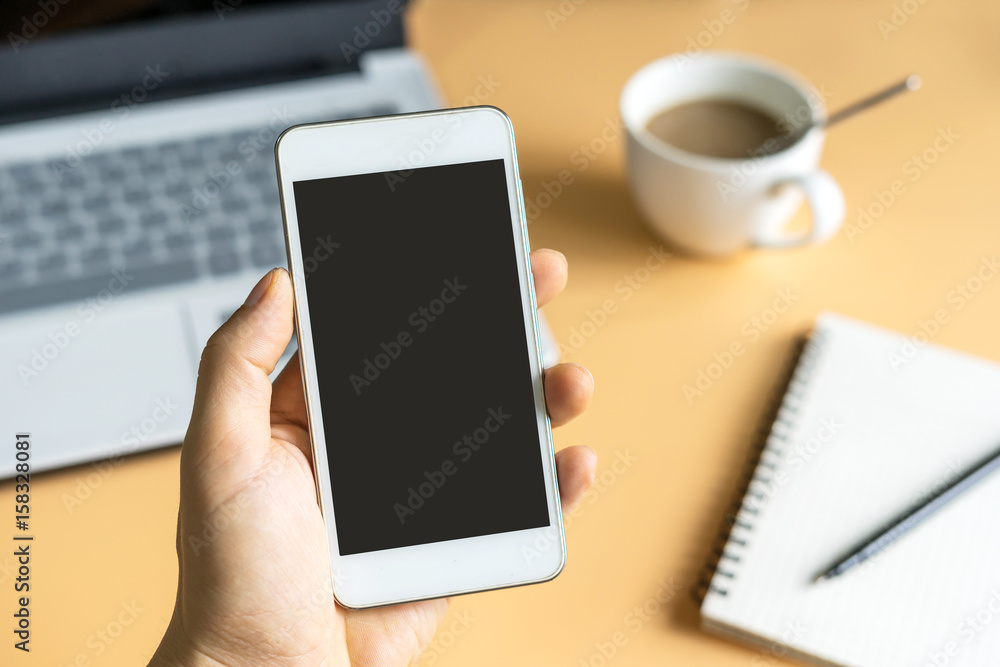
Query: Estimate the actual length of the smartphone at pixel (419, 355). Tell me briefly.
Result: Around 164mm long.
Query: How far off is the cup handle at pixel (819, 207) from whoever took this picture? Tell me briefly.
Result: Close to 497mm.
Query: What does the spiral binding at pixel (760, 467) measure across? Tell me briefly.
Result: 11mm, roughly.
